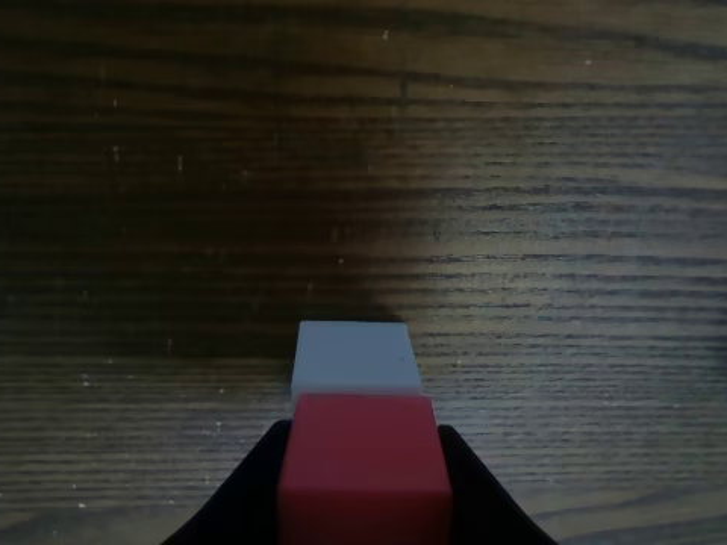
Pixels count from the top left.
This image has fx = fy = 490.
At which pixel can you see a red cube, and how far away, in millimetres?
(365, 456), 78mm

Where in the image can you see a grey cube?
(355, 359)

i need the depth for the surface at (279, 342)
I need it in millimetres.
around 120mm

